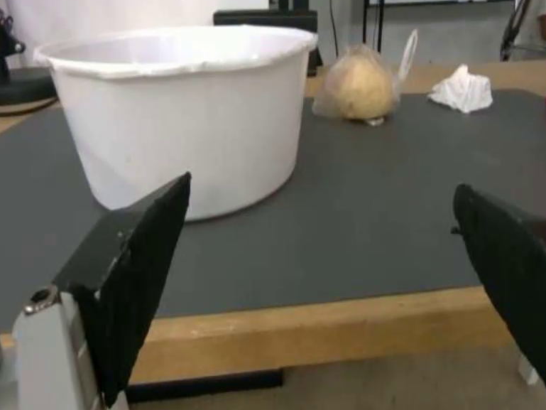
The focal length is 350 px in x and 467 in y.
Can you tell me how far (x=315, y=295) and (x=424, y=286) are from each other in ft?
0.22

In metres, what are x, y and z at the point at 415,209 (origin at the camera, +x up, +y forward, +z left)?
(-0.002, 0.269, -0.114)

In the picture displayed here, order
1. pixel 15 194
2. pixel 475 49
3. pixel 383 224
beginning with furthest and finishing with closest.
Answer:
pixel 475 49 > pixel 15 194 > pixel 383 224

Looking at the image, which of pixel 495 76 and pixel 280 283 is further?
pixel 495 76

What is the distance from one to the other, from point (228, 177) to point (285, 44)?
158 mm

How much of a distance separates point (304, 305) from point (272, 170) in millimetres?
103

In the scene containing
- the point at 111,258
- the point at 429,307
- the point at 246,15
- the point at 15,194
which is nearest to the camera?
the point at 111,258

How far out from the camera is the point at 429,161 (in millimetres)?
336

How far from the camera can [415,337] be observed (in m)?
0.20

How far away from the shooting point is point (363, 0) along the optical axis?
9.901 feet

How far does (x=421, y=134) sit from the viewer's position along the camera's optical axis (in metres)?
0.40

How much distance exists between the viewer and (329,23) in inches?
122.57

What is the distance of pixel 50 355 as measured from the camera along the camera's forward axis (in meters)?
0.07

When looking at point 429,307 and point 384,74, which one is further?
point 384,74

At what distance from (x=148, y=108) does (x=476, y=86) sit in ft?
1.45

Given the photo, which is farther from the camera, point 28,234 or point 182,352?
point 28,234

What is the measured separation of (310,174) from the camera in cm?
32.7

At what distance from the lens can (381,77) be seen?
431 millimetres

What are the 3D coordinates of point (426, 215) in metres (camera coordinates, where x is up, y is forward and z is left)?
(-0.006, 0.261, -0.119)

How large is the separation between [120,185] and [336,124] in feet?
0.90

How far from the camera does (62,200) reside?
0.975 feet

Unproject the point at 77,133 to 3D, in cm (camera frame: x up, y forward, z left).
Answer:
(3.9, 25.7, 14.1)
